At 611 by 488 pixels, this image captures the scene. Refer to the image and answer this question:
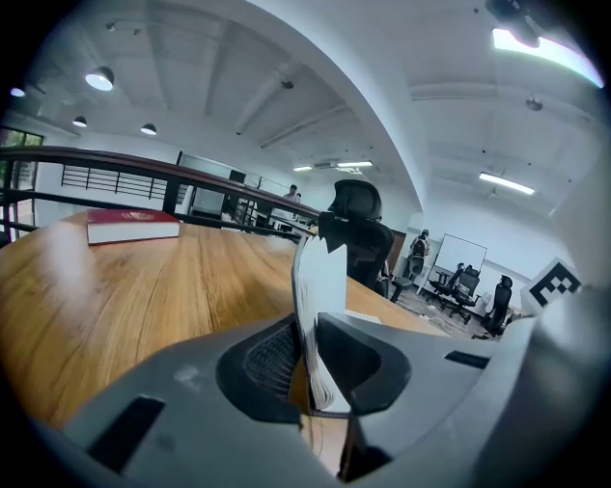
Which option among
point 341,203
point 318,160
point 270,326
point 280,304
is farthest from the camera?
point 318,160

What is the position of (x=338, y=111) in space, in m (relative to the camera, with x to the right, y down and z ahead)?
(0.659, -2.703, 2.314)

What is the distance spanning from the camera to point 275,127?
3704mm

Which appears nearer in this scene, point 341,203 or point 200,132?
point 341,203

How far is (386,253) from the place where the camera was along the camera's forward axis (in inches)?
23.59

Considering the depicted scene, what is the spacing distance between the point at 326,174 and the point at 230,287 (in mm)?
5712

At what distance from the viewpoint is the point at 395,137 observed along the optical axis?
1.381 m

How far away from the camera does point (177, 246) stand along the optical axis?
0.318 metres

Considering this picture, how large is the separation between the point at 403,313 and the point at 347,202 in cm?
53.9

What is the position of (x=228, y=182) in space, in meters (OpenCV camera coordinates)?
(-0.384, -0.305, 0.647)

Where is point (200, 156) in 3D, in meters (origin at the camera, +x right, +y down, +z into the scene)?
(-3.561, -2.946, 3.872)

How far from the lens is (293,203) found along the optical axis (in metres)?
0.925

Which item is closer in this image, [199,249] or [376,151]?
[199,249]

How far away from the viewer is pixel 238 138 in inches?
165.67

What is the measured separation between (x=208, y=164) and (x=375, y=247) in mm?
5982

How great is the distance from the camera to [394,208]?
3876 mm

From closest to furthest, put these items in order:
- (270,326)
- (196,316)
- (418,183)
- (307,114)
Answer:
(270,326) → (196,316) → (418,183) → (307,114)

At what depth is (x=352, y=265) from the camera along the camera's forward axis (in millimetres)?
729

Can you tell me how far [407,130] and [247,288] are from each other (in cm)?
268.4

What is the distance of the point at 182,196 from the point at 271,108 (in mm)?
3648

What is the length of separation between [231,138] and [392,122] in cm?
508.2

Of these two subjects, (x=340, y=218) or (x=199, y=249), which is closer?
(x=199, y=249)

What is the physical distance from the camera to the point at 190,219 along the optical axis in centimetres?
60.7
